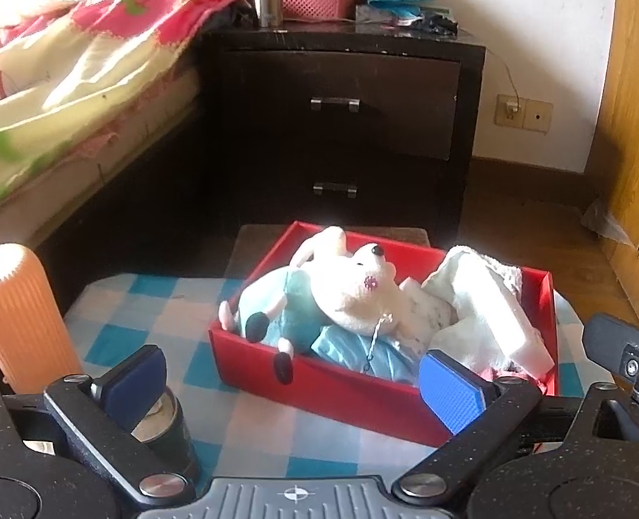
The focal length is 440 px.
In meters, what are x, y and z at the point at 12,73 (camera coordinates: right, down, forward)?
(-0.511, -0.313, 0.563)

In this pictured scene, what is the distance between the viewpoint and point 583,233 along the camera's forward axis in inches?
43.47

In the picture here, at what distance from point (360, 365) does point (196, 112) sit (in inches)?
27.38

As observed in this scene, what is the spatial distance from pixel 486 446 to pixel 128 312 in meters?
0.458

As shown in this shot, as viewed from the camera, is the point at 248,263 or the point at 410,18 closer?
the point at 248,263

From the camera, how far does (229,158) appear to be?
92.3 centimetres

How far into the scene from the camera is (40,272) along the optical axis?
0.237 m

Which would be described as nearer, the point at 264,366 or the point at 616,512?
the point at 616,512

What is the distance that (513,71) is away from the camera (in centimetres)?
105.9

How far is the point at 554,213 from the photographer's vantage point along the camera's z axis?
1.187 m

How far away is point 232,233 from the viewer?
3.372ft

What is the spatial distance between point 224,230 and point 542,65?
963 millimetres

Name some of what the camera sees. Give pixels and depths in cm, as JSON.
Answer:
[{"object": "orange ribbed bottle", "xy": [19, 315], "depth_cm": 21.9}, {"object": "dark nightstand", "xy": [344, 126], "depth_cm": 82.9}, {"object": "red box", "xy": [356, 401], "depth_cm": 33.6}, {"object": "dark jar", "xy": [161, 428], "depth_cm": 25.0}, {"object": "teal outfit", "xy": [302, 313], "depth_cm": 34.0}, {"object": "blue-checked cloth", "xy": [178, 321], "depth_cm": 45.5}]

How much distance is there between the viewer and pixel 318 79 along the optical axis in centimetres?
78.3

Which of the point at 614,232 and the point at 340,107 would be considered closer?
the point at 340,107

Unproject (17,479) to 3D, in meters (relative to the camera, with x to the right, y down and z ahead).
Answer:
(-0.048, 0.036, 0.052)

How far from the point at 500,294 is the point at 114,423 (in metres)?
0.358

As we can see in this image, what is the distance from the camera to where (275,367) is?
11.78 inches
